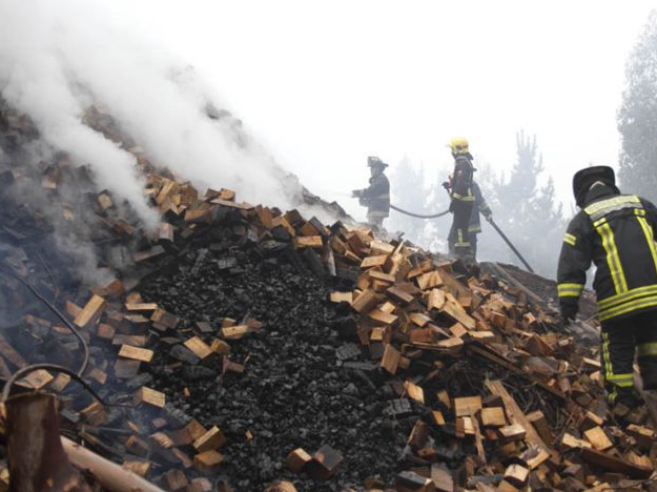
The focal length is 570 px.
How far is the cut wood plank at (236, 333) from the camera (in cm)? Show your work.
Endpoints: (221, 334), (251, 330)
True span ~ 17.7 cm
Apparent span = sqrt((251 - 221)**2 + (334 - 330)**2) = 30 px
Distance from the camera = focal length * true span / apparent span = 570 * 17.7 / 30 = 336.3 cm
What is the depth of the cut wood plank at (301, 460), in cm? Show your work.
Endpoints: (306, 451), (289, 468)
True span ~ 11.7 cm
Apparent span = sqrt((306 - 289)**2 + (468 - 451)**2) = 24 px
Distance from the camera = focal length * true span / apparent span = 570 * 11.7 / 24 = 277.9 cm
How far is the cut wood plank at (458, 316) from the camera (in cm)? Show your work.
Endpoints: (445, 303), (475, 326)
True span ~ 27.1 cm
Apparent span = sqrt((475 - 445)**2 + (326 - 303)**2) = 38 px
Distance from the camera = focal length * true span / apparent span = 570 * 27.1 / 38 = 406.5 cm
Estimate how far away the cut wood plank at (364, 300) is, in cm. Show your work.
Endpoints: (374, 291), (356, 312)
True span ~ 17.9 cm
Apparent span = sqrt((374 - 356)**2 + (312 - 291)**2) = 28 px
Distance from the camera = focal length * true span / apparent span = 570 * 17.9 / 28 = 364.4 cm
